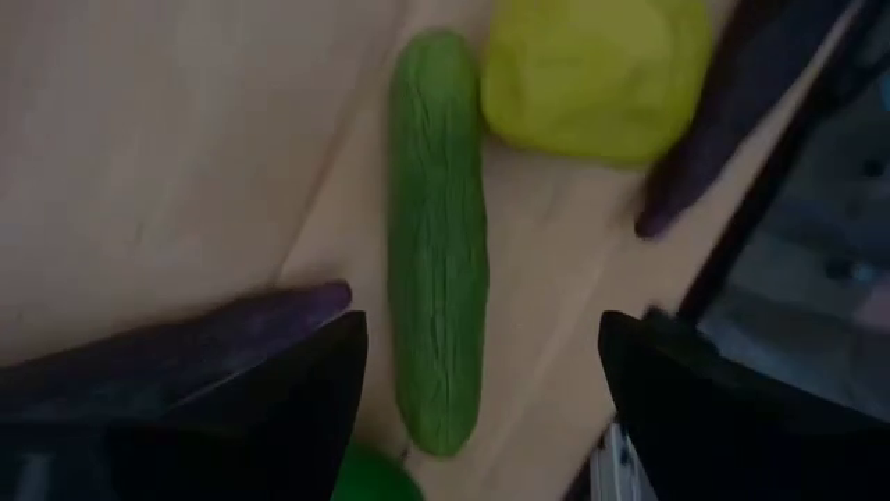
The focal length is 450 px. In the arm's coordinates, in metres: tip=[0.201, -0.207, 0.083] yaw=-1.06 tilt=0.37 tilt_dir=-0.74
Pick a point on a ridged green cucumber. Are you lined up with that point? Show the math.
Ridged green cucumber: pixel (438, 237)
Spot straight below the gripper: (418, 270)
Offset right in the picture: about 0.007 m
Offset up in the picture: about 0.012 m
Picture right, in the arm's axes = (cos(yaw), sin(yaw)) = (cos(-1.06), sin(-1.06)) = (0.489, -0.872)
Picture up, in the arm's axes = (-sin(yaw), cos(yaw)) = (0.872, 0.489)
Move = offset right * picture right + offset up * picture up = 0.007 * (0.489, -0.872) + 0.012 * (0.872, 0.489) = (0.014, 0.000) m
Target = tip + move = (0.201, -0.207) + (0.014, 0.000) = (0.215, -0.207) m
Length of the move = sqrt(0.014^2 + 0.000^2) = 0.014 m
Lined up (within 0.02 m)? 0.014 < 0.02, so yes
